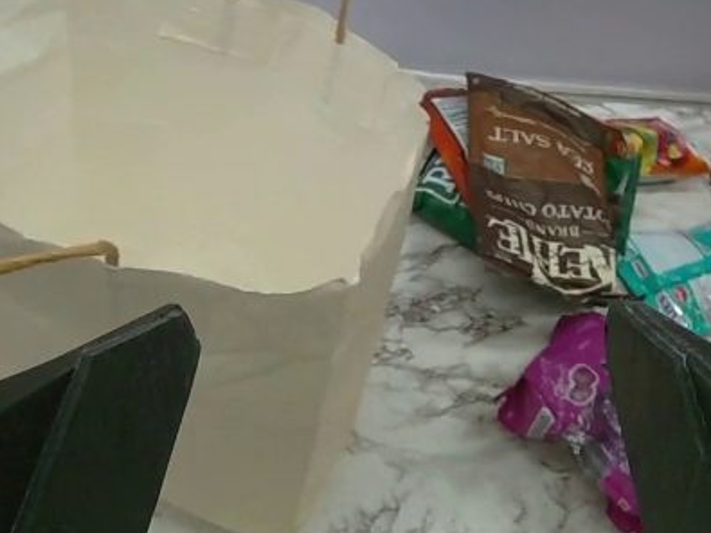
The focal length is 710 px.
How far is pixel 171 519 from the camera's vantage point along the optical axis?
51.8 cm

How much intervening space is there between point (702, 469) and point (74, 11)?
41.7 cm

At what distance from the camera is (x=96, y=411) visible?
110 millimetres

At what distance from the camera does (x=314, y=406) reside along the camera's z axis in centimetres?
35.2

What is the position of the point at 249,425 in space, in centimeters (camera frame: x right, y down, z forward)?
(-5.3, 8.0, 37.0)

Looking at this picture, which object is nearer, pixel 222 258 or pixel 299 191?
pixel 299 191

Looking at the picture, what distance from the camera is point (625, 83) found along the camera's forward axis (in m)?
0.92

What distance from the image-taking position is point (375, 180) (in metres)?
0.42

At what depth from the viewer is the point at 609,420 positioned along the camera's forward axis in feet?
1.74

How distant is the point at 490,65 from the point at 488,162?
257mm

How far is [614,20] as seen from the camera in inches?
32.70

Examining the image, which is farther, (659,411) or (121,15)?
(121,15)

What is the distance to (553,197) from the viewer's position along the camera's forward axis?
66.2 cm

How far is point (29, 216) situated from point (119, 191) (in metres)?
0.07

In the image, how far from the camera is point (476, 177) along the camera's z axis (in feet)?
2.16

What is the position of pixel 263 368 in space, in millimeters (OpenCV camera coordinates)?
(-40, 45, 325)

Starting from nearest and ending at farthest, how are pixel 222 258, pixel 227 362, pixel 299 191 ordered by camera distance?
pixel 227 362 < pixel 299 191 < pixel 222 258

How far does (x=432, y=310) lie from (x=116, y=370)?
1.807 feet

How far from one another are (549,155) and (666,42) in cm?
33.1

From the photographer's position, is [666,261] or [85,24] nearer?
[85,24]

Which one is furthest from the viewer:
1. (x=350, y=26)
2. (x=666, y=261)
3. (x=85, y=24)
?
(x=350, y=26)

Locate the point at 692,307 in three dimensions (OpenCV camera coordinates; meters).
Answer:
(0.339, 0.041, 0.680)

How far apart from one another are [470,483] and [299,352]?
308mm
